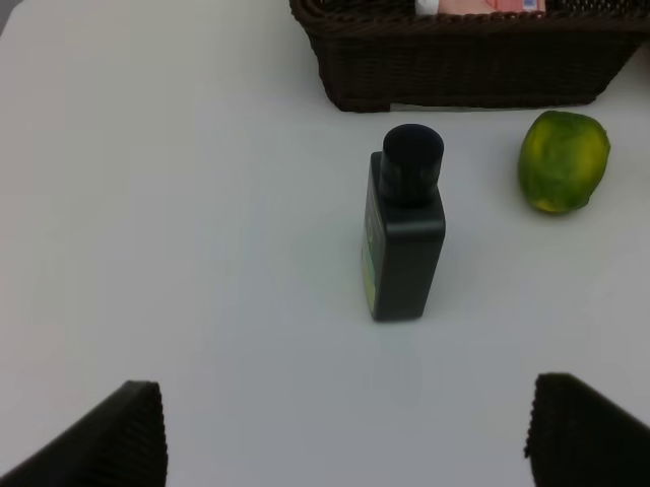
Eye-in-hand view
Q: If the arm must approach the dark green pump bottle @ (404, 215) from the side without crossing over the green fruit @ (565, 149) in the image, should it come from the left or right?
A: left
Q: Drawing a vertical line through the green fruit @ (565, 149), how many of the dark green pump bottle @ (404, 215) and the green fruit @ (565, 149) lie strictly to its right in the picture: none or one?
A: none
